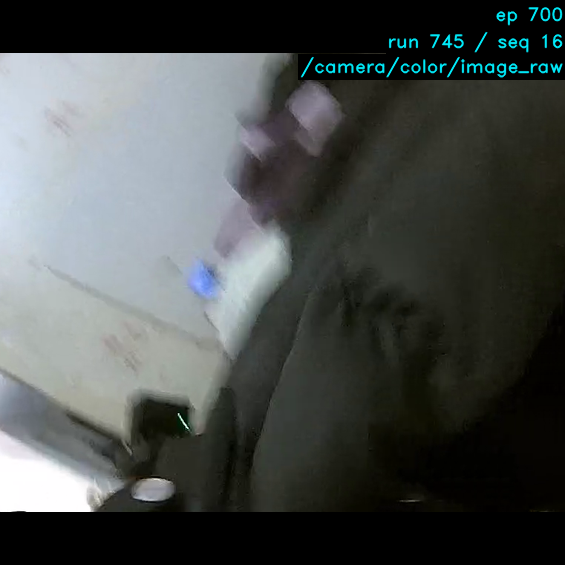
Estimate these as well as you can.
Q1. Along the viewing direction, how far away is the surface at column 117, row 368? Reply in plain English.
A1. The camera sees the surface at column 117, row 368 at a depth of 4 ft.

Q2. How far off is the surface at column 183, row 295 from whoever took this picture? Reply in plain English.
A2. The estimated depth of the surface at column 183, row 295 from the camera is 4 ft.

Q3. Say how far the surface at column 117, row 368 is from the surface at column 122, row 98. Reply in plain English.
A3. The segment joining the surface at column 117, row 368 and the surface at column 122, row 98 has a length of 3 ft.

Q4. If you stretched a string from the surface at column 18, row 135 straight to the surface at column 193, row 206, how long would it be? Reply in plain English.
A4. From the surface at column 18, row 135 to the surface at column 193, row 206 it is 2 ft.

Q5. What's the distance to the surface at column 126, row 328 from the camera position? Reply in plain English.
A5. The surface at column 126, row 328 sits 4 ft from the camera.

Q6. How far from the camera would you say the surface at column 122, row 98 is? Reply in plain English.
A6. In camera coordinates, the surface at column 122, row 98 has a depth of 4 ft.

